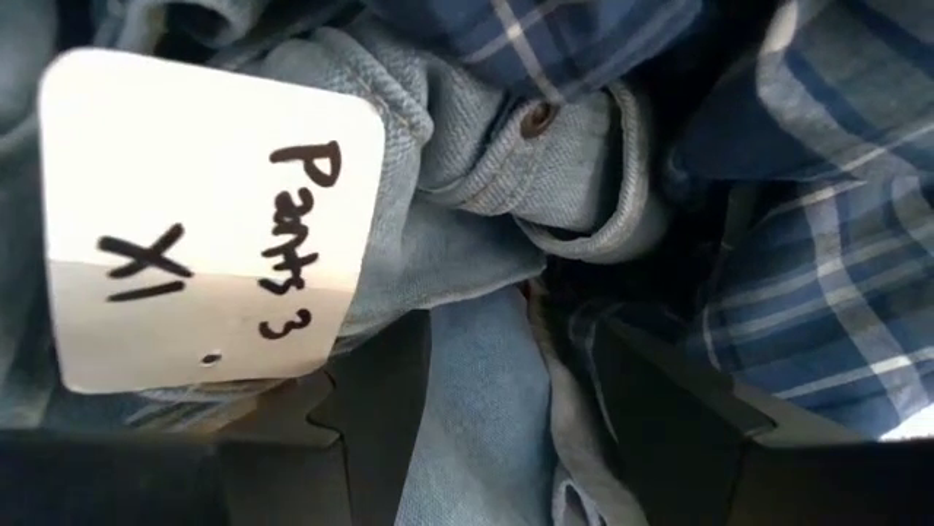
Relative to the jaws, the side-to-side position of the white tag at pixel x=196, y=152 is 4 cm left.
